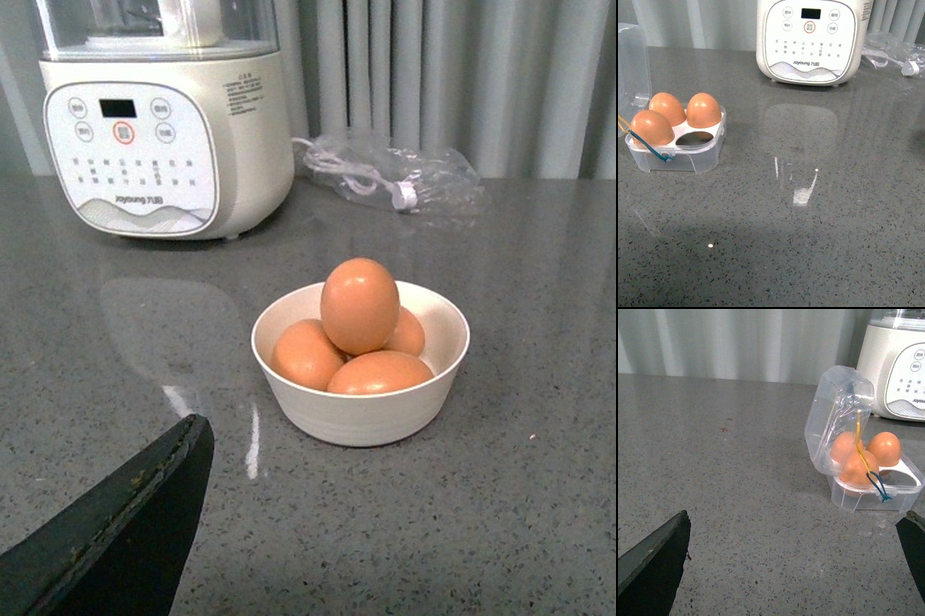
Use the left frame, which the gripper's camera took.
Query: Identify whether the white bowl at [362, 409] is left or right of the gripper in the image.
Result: left
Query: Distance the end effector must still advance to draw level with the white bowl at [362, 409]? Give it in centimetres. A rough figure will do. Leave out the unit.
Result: 11
